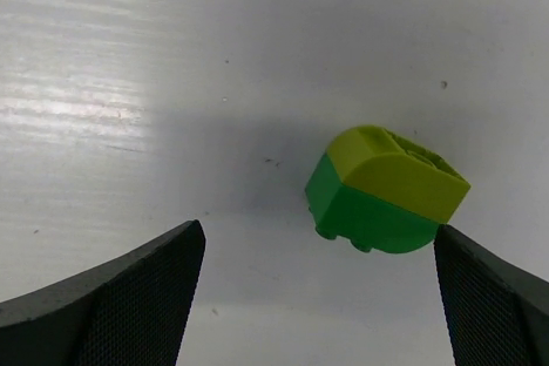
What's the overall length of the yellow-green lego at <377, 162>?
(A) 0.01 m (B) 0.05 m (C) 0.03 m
(B)
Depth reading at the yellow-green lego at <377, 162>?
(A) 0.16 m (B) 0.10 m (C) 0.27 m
(A)
